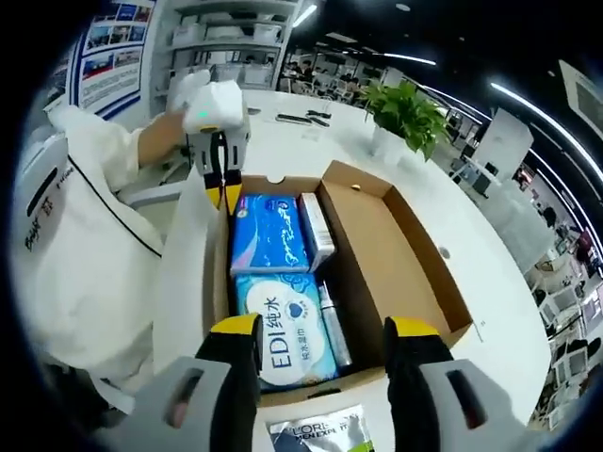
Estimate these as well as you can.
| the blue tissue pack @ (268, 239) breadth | 92mm |
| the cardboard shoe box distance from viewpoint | 246mm |
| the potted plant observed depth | 542mm |
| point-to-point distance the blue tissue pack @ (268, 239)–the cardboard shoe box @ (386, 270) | 159mm |
